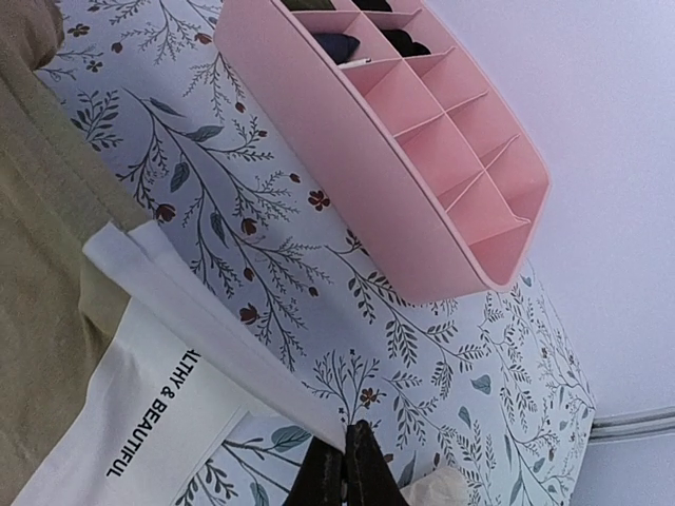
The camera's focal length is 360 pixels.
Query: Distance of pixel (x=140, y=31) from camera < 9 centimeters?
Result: No.
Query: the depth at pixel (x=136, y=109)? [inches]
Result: Close to 7.9 inches.
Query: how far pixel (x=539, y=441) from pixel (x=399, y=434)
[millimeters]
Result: About 220 millimeters apart.
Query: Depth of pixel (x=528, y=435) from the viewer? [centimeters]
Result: The camera is 31.1 centimeters from pixel (x=528, y=435).
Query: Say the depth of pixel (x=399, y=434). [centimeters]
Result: Pixel (x=399, y=434) sits about 22.8 centimeters away.
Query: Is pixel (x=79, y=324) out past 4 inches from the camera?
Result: Yes.
